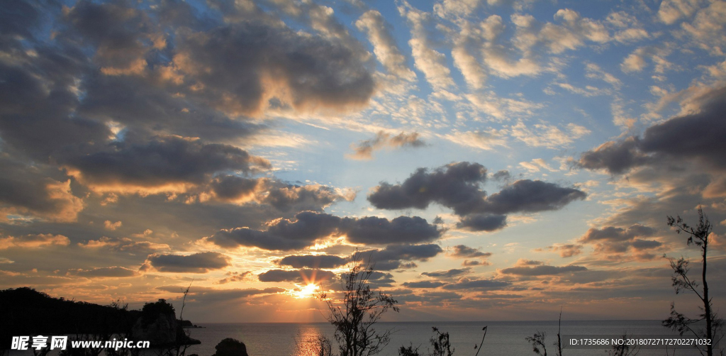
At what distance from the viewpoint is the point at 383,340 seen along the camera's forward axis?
19.5 metres

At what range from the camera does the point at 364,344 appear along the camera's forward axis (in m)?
19.7

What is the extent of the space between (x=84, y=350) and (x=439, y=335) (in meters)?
19.9

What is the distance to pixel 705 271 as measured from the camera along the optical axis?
2409 cm

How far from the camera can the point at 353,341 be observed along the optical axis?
1834 cm

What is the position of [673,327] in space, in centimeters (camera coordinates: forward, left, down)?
(2438, -1824, 876)

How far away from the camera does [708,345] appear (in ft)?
74.5

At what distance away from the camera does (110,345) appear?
21.5 metres

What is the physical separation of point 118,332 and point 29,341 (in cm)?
452

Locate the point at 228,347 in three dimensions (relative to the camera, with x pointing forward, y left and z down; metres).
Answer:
(67.75, 21.91, 27.57)

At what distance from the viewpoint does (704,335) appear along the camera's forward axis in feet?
89.0

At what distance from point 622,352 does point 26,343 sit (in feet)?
107

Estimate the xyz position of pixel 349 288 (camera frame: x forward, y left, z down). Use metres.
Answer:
(18.92, 0.63, 5.05)

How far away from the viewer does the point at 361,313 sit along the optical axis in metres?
18.7

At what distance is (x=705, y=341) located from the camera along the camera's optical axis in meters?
23.2
